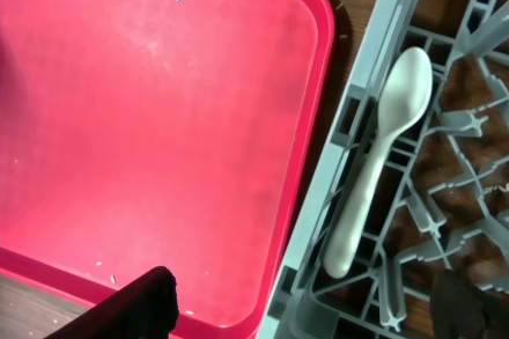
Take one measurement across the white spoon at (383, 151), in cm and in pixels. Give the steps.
Physical size ≈ 15.7 cm
Endpoints: (334, 276), (424, 51)
Size in pixels = √((424 - 334)² + (276 - 51)²) = 242 px
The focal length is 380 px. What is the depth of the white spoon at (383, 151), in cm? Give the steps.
Distance from the camera = focal length × physical size / size in pixels = 380 × 15.7 / 242 = 24.7 cm
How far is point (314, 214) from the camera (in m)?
0.183
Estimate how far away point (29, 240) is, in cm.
33.9
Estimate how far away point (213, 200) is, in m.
0.299
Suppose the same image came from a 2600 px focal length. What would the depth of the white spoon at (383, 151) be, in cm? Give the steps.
Distance from the camera = focal length × physical size / size in pixels = 2600 × 15.7 / 242 = 168.7 cm
